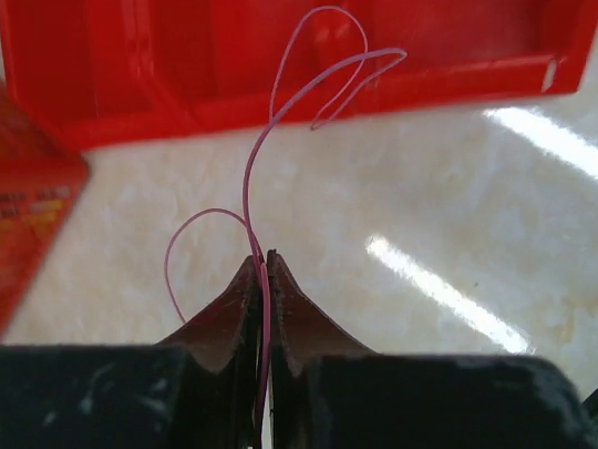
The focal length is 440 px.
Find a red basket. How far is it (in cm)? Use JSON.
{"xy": [138, 37], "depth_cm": 26.4}
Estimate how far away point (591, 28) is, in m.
0.202
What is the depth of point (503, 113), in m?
0.268
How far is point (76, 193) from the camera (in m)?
0.389
